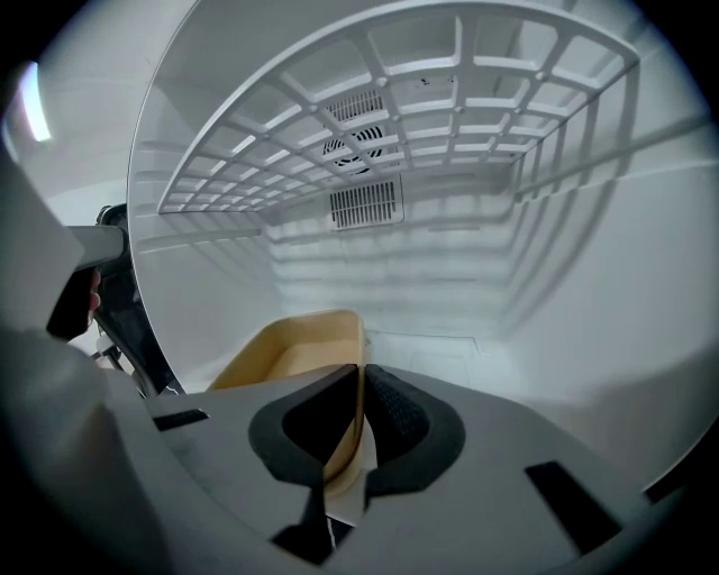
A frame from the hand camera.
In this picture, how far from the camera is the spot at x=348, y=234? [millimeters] The camera is 211mm from the spot at x=348, y=234.
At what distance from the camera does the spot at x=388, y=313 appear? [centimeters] I'd estimate 22.0cm.
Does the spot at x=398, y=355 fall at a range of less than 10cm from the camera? no
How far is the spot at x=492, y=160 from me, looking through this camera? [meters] About 0.107m.
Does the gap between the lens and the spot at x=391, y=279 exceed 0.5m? no
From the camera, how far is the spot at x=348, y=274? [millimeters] Roughly 227mm.
